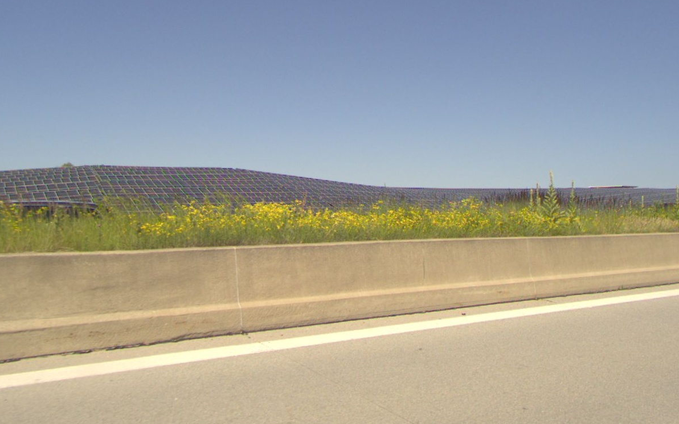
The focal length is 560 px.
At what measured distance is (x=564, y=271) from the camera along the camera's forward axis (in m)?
9.57

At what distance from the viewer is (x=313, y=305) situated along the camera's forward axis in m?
6.65

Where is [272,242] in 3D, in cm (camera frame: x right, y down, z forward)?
(-84, 35, 686)

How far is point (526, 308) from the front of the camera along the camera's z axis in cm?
790

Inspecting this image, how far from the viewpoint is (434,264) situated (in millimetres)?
7915

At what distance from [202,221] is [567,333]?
430 cm

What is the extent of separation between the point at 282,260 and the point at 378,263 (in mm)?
1412

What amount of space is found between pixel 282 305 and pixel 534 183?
21.9 ft

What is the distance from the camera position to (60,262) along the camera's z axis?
202 inches

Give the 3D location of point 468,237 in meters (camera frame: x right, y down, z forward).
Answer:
(1.86, 0.34, 8.38)

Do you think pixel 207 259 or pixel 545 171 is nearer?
pixel 207 259

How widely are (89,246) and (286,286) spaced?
7.32 feet

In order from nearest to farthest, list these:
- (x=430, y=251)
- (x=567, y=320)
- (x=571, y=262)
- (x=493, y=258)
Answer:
(x=567, y=320)
(x=430, y=251)
(x=493, y=258)
(x=571, y=262)

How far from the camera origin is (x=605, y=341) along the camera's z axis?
6251 mm

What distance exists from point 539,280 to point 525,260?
0.36 m

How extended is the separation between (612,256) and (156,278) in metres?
8.16

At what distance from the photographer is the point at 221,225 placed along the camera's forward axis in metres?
6.63

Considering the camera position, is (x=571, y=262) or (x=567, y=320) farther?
(x=571, y=262)

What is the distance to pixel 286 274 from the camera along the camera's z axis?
6506 mm

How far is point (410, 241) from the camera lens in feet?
25.3

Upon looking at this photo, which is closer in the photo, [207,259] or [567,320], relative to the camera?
[207,259]

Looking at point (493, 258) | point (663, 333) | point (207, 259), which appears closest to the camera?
point (207, 259)

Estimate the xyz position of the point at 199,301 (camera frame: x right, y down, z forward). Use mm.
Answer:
(-1501, 915, 5896)
